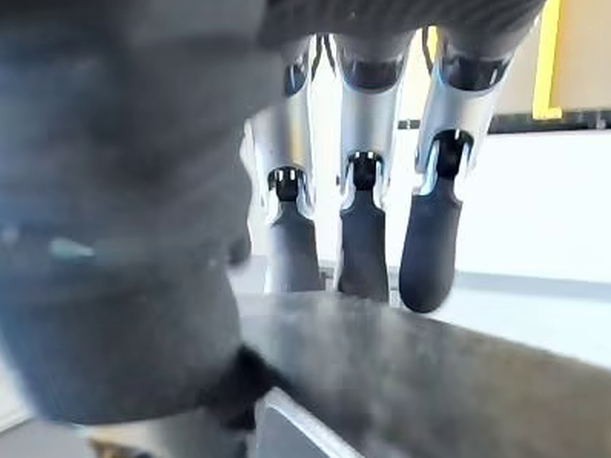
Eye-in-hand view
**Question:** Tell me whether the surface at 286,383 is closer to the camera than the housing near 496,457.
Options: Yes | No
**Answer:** No

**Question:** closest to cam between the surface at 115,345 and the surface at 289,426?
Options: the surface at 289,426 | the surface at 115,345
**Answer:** the surface at 115,345

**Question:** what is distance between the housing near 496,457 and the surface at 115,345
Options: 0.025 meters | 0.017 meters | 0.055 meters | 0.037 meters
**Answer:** 0.055 meters

